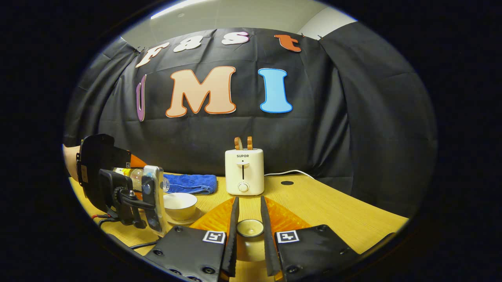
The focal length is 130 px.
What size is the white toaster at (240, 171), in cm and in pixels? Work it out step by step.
True size ≈ 12.8 cm
Endpoints: (225, 172), (263, 171)
Size in pixels = sqrt((263 - 225)^2 + (172 - 171)^2) = 38 px
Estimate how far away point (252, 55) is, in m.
0.60
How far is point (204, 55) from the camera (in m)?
0.57
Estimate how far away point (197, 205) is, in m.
0.31
